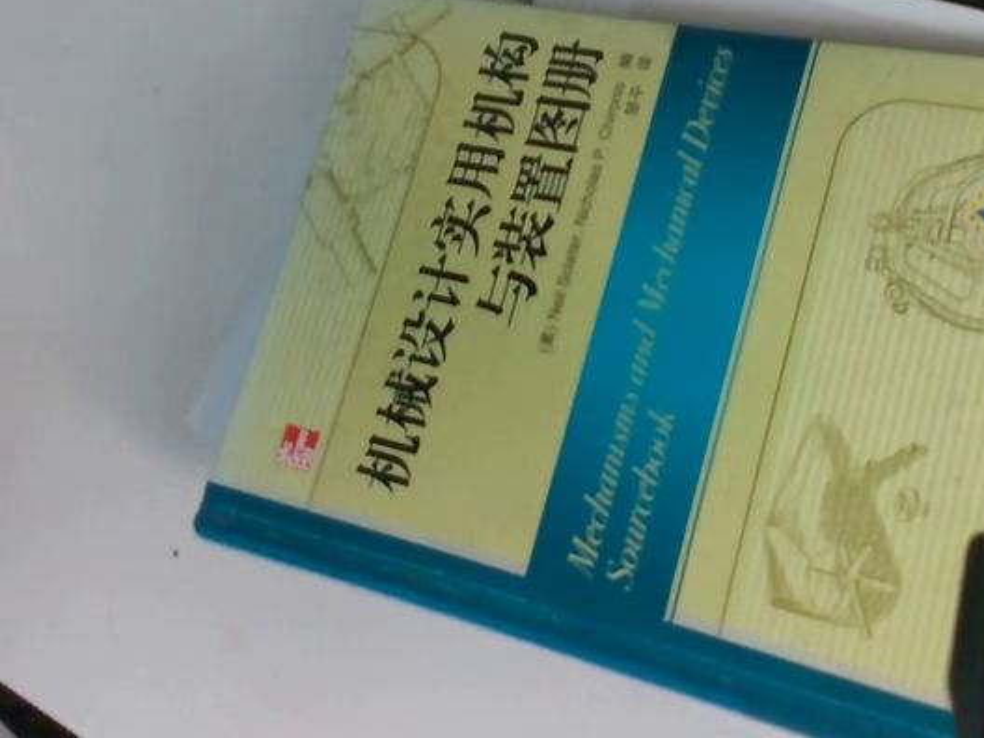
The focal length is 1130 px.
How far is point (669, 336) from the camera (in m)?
0.33
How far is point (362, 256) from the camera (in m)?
0.36
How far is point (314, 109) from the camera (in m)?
0.46
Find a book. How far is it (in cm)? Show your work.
Position in the image: (673, 332)
Edges: (660, 680), (741, 35)
Size in pixels = sqrt((741 - 660)^2 + (680 - 35)^2) = 650 px
Real size ≈ 19.4 cm
Depth = focal length * real size / size in pixels = 1130 * 19.4 / 650 = 33.7 cm
